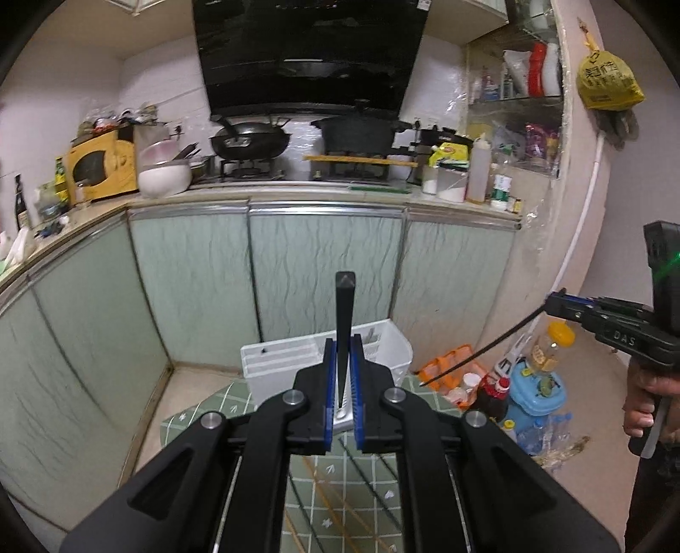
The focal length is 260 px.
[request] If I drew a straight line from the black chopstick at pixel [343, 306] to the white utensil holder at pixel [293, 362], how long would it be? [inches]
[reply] 10.6
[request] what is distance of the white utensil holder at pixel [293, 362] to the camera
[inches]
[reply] 13.3
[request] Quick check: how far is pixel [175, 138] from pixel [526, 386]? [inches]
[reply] 76.3
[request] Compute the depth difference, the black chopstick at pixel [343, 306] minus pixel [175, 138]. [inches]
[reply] -35.8
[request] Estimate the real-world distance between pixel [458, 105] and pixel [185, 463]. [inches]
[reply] 60.1
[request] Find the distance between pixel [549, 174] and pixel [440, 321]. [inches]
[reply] 26.0
